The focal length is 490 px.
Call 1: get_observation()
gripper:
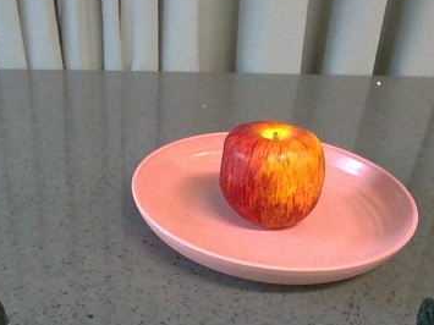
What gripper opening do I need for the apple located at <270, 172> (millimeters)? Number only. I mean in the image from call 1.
65
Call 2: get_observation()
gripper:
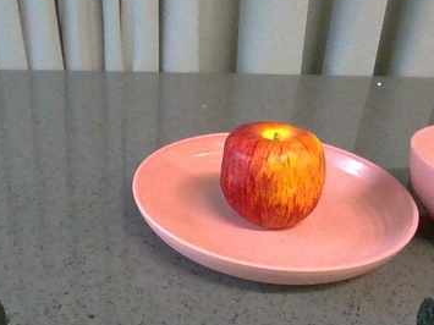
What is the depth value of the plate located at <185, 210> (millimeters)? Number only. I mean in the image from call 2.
351
